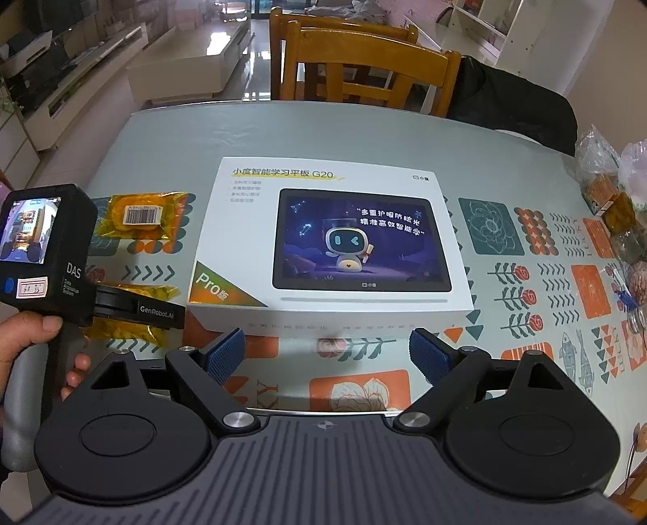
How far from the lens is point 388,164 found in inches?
17.28

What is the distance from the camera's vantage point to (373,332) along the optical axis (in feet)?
0.917

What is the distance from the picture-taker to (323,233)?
271 mm

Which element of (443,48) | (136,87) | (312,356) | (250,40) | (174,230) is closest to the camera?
(312,356)

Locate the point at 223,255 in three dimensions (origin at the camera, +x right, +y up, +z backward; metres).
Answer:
(-0.089, 0.004, -0.247)

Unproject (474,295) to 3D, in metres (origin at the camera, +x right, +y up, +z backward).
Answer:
(0.183, -0.045, -0.339)

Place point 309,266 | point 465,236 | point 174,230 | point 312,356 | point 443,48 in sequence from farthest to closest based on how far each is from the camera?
1. point 443,48
2. point 465,236
3. point 174,230
4. point 312,356
5. point 309,266

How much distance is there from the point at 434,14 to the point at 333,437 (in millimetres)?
2120

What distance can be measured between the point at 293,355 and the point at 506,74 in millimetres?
808

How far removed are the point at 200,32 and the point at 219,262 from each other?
252.7 centimetres

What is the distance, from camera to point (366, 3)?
1975 millimetres

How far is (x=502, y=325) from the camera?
0.322m

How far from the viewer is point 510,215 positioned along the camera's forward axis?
423mm

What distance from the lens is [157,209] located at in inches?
12.17

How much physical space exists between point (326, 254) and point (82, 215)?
199mm

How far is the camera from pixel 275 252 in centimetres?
25.5

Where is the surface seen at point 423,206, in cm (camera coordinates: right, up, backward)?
(10.3, 5.6, -30.4)

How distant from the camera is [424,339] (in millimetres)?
113

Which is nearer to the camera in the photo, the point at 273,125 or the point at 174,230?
the point at 174,230

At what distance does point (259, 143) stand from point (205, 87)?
1731 millimetres

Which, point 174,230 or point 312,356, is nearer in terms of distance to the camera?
point 312,356

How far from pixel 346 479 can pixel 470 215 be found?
435 millimetres

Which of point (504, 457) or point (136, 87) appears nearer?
point (504, 457)
